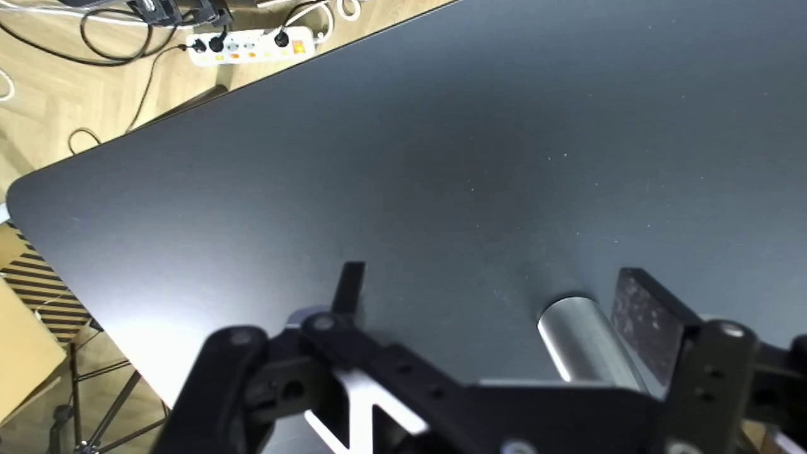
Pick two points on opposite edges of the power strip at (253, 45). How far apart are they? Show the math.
Real span: about 30.7 cm
Edges: (187, 50), (313, 42)
Span in the image = sqrt((313 - 187)^2 + (50 - 42)^2) = 126 px
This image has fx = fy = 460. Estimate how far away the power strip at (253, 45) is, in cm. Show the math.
Depth = focal length * real span / span in the image = 460 * 30.7 / 126 = 112.1 cm
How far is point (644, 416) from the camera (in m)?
0.087
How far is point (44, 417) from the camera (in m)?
1.691
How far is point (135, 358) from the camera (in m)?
0.710
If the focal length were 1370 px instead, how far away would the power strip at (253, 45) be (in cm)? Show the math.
Depth = focal length * real span / span in the image = 1370 * 30.7 / 126 = 333.8 cm
